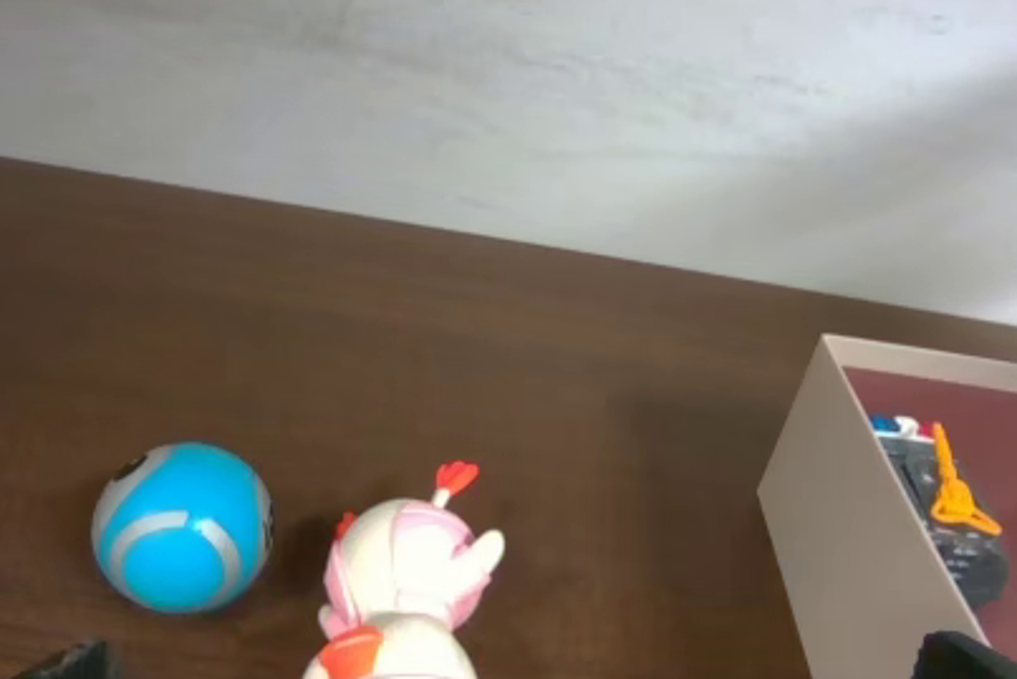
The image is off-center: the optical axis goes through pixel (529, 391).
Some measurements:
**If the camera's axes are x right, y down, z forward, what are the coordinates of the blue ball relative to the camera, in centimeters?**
(-11.2, 3.7, 26.6)

